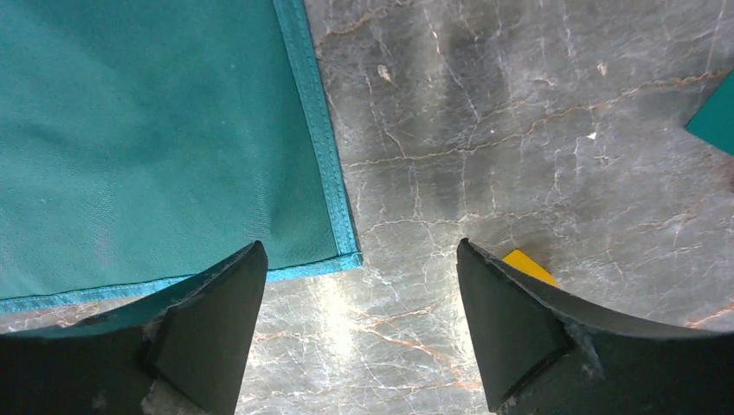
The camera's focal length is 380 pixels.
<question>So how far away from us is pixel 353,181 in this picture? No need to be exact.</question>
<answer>15 cm from the camera.</answer>
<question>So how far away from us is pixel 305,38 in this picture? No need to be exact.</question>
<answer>12 cm from the camera.</answer>
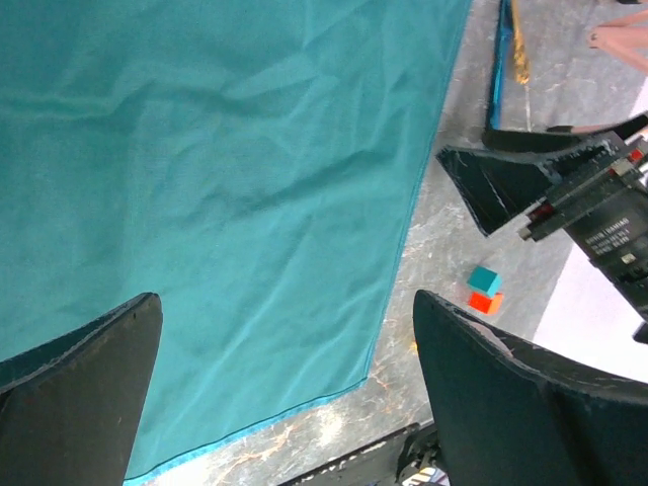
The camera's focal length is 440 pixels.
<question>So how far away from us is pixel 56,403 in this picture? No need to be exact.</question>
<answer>8 cm from the camera.</answer>
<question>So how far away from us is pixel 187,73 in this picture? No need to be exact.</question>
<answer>20 cm from the camera.</answer>
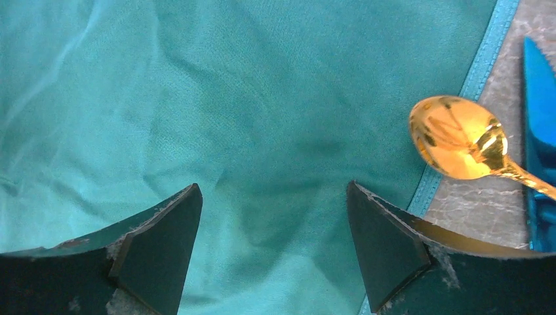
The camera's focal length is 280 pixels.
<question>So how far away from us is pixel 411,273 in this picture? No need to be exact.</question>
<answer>8 cm from the camera.</answer>
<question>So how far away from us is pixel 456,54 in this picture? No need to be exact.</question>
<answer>14 cm from the camera.</answer>
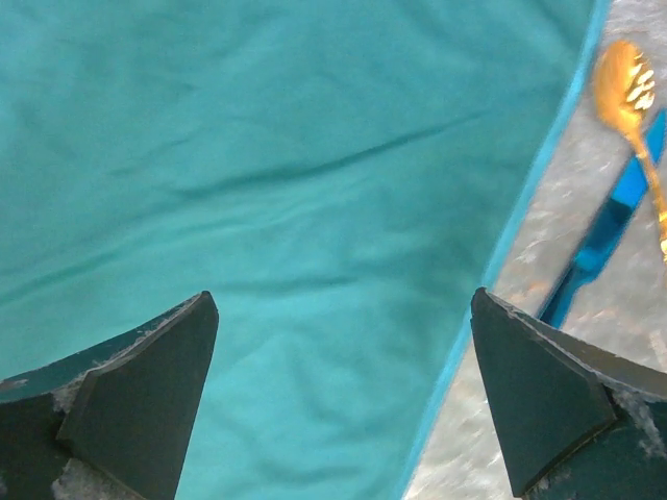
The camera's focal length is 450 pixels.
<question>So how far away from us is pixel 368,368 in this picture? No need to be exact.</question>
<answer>31 cm from the camera.</answer>
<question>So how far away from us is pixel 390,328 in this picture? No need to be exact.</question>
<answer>31 cm from the camera.</answer>
